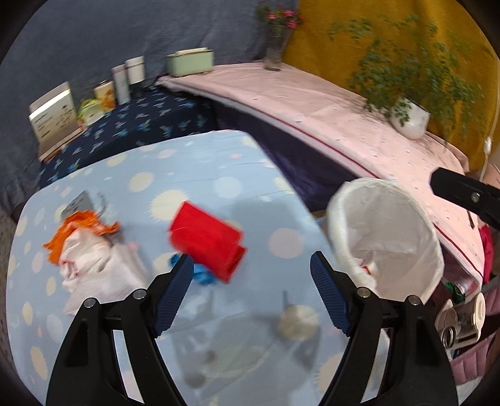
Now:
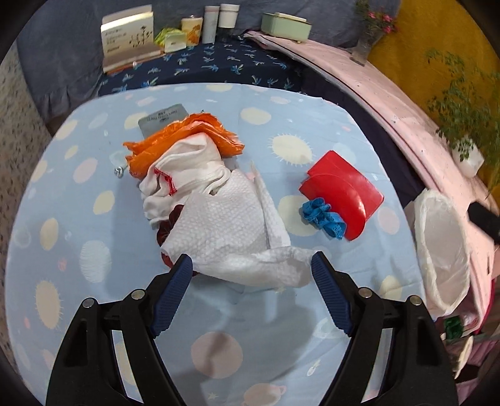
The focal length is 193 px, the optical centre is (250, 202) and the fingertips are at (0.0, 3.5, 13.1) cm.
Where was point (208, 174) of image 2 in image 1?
[94, 256]
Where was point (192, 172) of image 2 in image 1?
[85, 257]
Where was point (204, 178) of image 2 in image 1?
[92, 260]
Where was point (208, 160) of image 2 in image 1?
[92, 244]
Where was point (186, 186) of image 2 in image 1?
[83, 268]
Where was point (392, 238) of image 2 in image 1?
[289, 264]
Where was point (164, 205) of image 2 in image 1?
[73, 284]
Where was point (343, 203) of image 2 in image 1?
[200, 252]
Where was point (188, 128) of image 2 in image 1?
[66, 229]
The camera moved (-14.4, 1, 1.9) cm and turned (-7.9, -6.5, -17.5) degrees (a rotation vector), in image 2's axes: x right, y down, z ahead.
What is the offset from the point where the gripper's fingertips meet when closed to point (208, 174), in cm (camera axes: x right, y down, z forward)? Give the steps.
Match in image 1: (94, 256)
Lens distortion: too large to triangulate
Depth by eye: about 18.6 cm
Right of the camera: about -4.2 cm
Down from the camera: about -2.8 cm
From the fingertips = (right, down, depth) - fingertips = (-4.2, -2.8, 18.6) - (0.0, 3.5, 13.1) = (-4.2, -6.3, 5.5) cm
Would closing now pinch that exact spot? no
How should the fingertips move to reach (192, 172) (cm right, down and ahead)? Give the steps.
Match in image 1: (85, 257)
Lens distortion: too large to triangulate
Depth by eye: about 18.0 cm
Right of the camera: about -5.6 cm
Down from the camera: about -2.9 cm
From the fingertips = (right, down, depth) - fingertips = (-5.6, -2.9, 18.0) - (0.0, 3.5, 13.1) = (-5.6, -6.4, 4.9) cm
Would closing now pinch that exact spot? no
